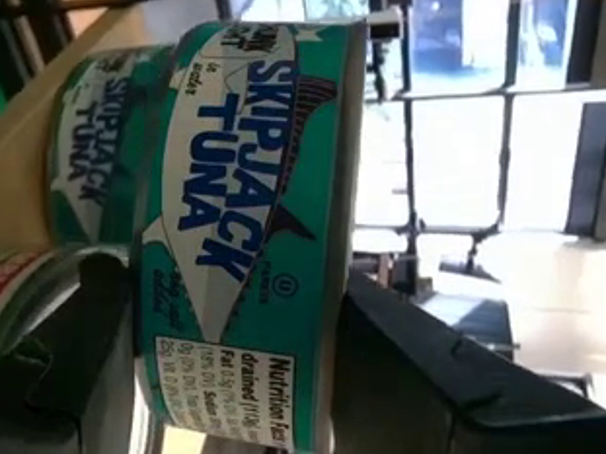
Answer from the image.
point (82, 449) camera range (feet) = 0.2
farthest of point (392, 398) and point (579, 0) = point (579, 0)
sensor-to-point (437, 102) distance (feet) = 14.6
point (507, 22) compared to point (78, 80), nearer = point (78, 80)
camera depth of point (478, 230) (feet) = 15.3
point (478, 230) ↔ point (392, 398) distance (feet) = 15.5
